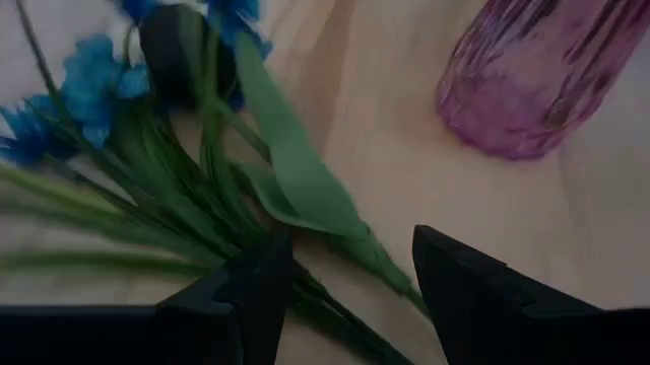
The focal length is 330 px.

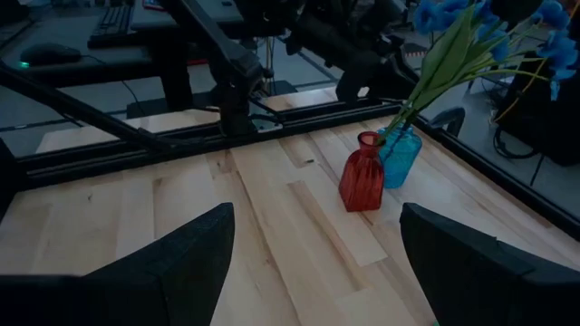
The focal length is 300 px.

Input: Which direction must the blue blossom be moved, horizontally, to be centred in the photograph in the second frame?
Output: left
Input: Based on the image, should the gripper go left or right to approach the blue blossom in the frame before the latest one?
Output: left
